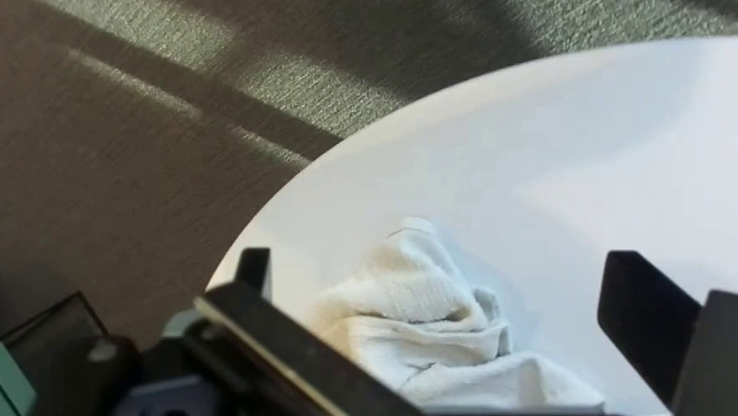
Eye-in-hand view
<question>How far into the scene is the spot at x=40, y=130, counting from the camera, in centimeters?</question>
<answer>161.3 centimeters</answer>
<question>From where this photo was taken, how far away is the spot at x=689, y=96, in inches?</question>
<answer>17.0 inches</answer>
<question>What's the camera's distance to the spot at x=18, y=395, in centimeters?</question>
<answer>147.2 centimeters</answer>
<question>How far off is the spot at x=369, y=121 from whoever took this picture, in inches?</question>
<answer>50.8 inches</answer>
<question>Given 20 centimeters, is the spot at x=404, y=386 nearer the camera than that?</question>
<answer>No</answer>
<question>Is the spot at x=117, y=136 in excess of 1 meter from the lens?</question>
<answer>Yes</answer>
